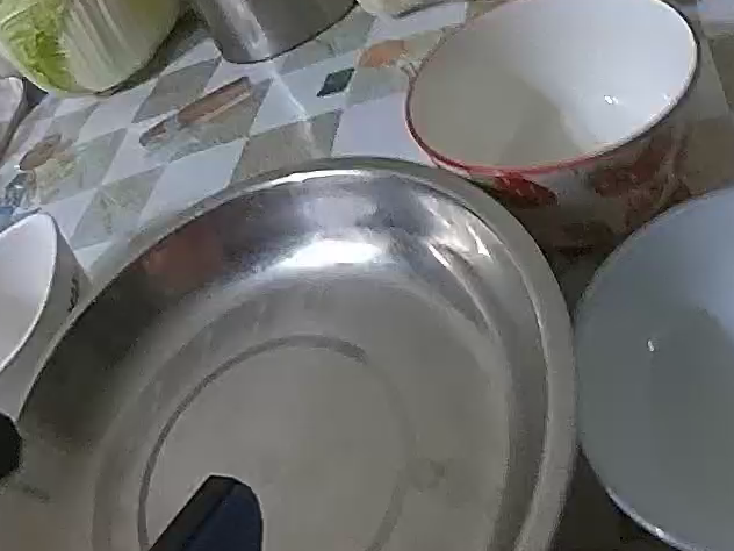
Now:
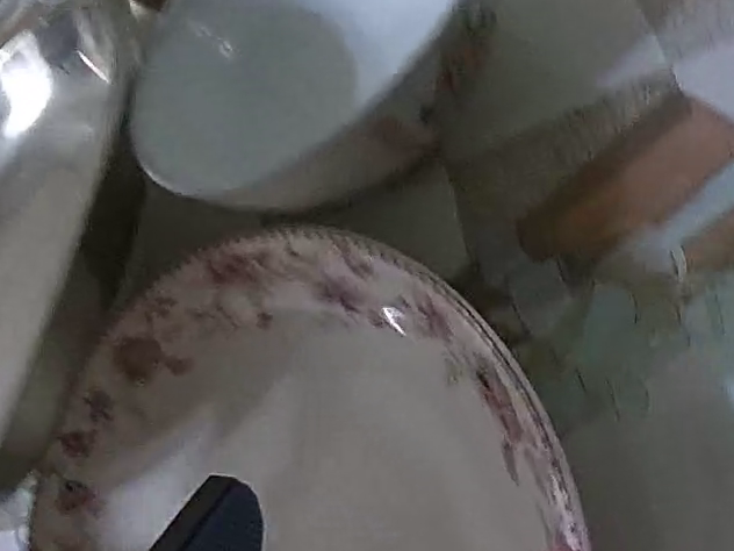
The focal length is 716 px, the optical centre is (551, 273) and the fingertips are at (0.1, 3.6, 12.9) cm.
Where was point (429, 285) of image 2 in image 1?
out of view
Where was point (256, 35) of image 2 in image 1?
[678, 337]
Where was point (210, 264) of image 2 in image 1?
out of view
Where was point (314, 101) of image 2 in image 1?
[722, 434]
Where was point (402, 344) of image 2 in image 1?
out of view
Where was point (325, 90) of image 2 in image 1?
[732, 417]
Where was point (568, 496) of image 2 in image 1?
out of view
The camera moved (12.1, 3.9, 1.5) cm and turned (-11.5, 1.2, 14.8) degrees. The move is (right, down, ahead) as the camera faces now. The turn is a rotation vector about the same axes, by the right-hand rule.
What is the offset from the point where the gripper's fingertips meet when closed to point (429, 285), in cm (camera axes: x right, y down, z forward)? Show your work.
In image 1: out of view, so can't triangulate
Depth by eye ≈ 14.6 cm
Right of the camera = (x - centre x) * depth / focal length = (429 - 551) * 14.6 / 716 = -2.5 cm
Down from the camera = (y - centre y) * depth / focal length = (285 - 273) * 14.6 / 716 = 0.2 cm
From the fingertips = (right, down, depth) - fingertips = (-2.5, 0.2, 14.6) - (0.1, 3.6, 12.9) = (-2.6, -3.4, 1.7) cm
Between the fingers? no
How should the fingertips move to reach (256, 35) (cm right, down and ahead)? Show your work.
In image 1: (678, 337)
Lens distortion: too large to triangulate
Depth by eye ≈ 20.1 cm
Right of the camera ≈ -9.2 cm
Down from the camera ≈ -7.4 cm
From the fingertips = (right, down, depth) - fingertips = (-9.2, -7.4, 20.1) - (0.1, 3.6, 12.9) = (-9.3, -11.0, 7.2) cm
Between the fingers? no
